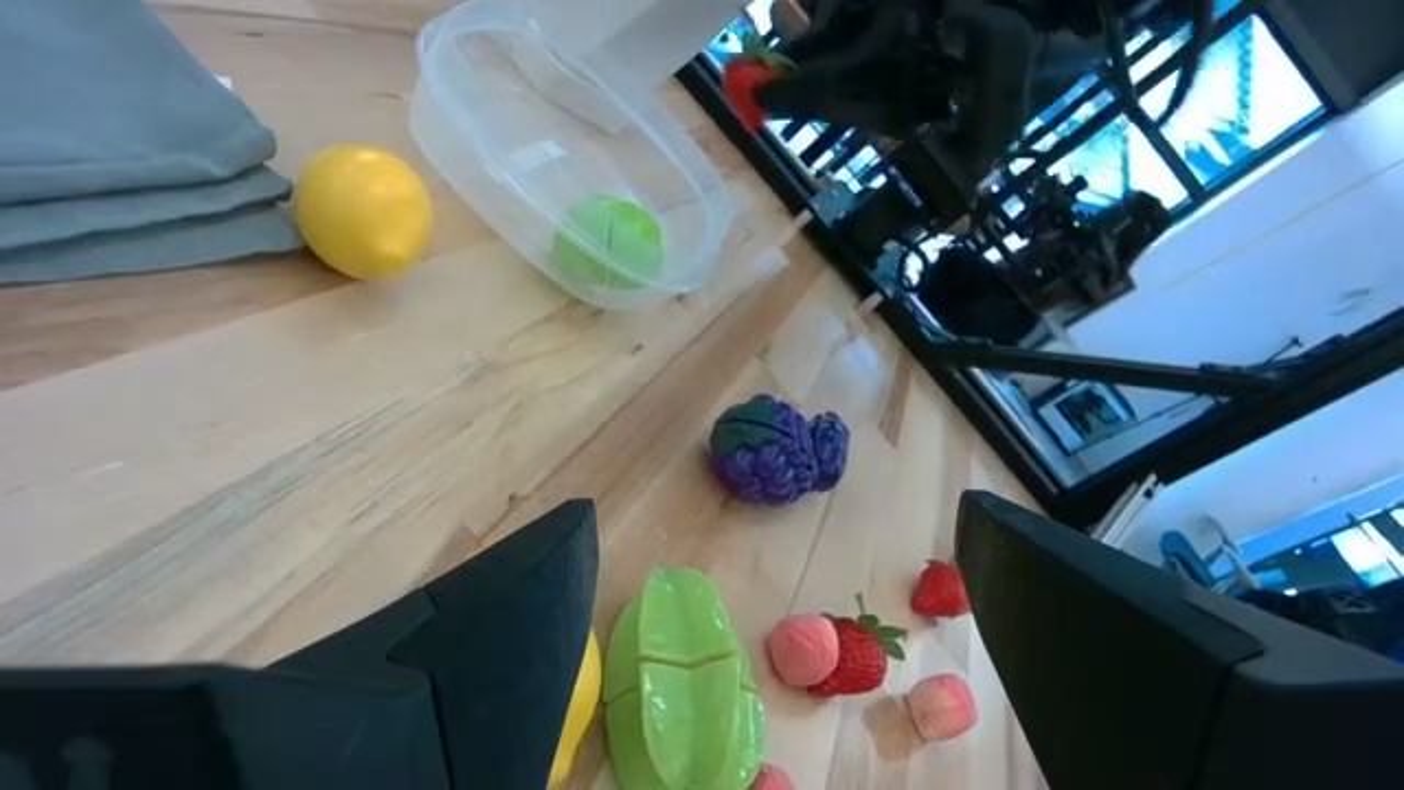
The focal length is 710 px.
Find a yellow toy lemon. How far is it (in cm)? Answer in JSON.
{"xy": [363, 211], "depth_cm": 23.1}
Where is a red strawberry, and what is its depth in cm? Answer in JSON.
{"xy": [869, 644], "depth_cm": 31.2}
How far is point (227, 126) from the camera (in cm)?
23.0
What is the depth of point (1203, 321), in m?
4.269
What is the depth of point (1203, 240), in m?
4.129
